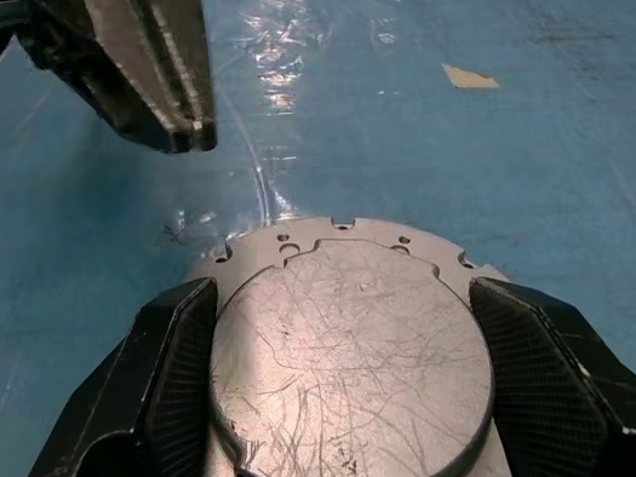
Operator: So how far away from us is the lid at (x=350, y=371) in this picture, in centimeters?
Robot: 8.4cm
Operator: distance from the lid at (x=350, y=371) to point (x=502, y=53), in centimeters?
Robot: 26.3cm
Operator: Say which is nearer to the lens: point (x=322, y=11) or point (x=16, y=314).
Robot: Point (x=16, y=314)
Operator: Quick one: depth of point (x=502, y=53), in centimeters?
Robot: 28.8cm
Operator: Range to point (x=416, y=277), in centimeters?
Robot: 10.0cm
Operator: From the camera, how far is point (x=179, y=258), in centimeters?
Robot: 17.1cm
